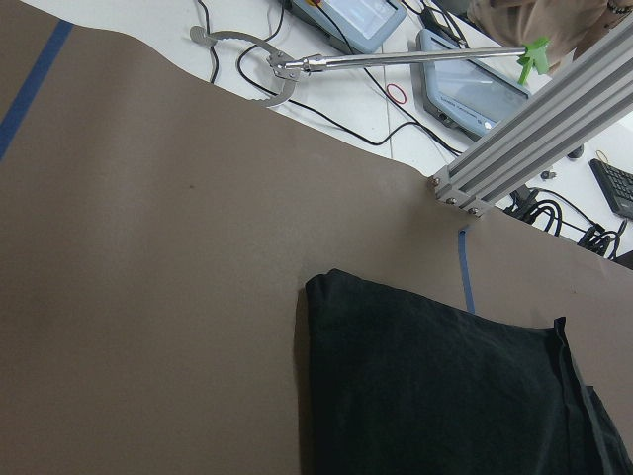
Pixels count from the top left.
If you measured straight from pixel <79, 381> to pixel <212, 135> with a ruler, what would you get?
1. 21.2 centimetres
2. 43.9 centimetres
Answer: 1. 21.2 centimetres
ok so pixel <352, 216> and pixel <26, 393>, which one is further away from the camera in this shot
1. pixel <26, 393>
2. pixel <352, 216>
Answer: 2. pixel <352, 216>
When you look at this picture and think about how far things are from the camera, which would you say is nearer, pixel <343, 315> or pixel <79, 381>?
1. pixel <79, 381>
2. pixel <343, 315>
Answer: 1. pixel <79, 381>
Please report how much more distance separates the camera from pixel <331, 15> than from pixel <120, 460>.
1. 47.9 centimetres
2. 69.2 centimetres
3. 33.2 centimetres
4. 23.0 centimetres
Answer: 1. 47.9 centimetres
